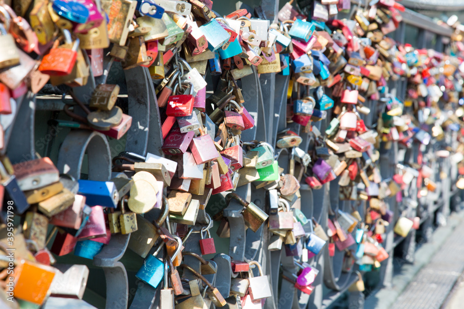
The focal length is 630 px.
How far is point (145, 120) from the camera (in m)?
0.807
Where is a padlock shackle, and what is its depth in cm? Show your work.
Pixel: (198, 275)
Edge pixels: (182, 263), (215, 288)
Span in pixels = sqrt((215 - 182)^2 + (288 - 263)^2) = 41 px
Real span ≈ 5.9 cm
Distance = focal length * real span / span in pixels = 630 * 5.9 / 41 = 90.7 cm
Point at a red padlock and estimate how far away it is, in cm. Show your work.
Pixel: (60, 59)
Edge pixels: (44, 73), (78, 41)
Span in pixels = sqrt((78 - 44)^2 + (73 - 41)^2) = 47 px
Real span ≈ 4.8 cm
Distance = focal length * real span / span in pixels = 630 * 4.8 / 47 = 64.3 cm
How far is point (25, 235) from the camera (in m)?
0.639
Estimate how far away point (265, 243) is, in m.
1.107
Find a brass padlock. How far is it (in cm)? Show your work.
Pixel: (127, 219)
Edge pixels: (123, 197), (129, 233)
Span in pixels = sqrt((129 - 123)^2 + (233 - 197)^2) = 36 px
Real span ≈ 4.4 cm
Distance = focal length * real span / span in pixels = 630 * 4.4 / 36 = 77.0 cm
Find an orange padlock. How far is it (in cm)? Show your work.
Pixel: (32, 281)
Edge pixels: (30, 302), (34, 262)
Span in pixels = sqrt((34 - 30)^2 + (302 - 262)^2) = 40 px
Real span ≈ 3.9 cm
Distance = focal length * real span / span in pixels = 630 * 3.9 / 40 = 61.4 cm
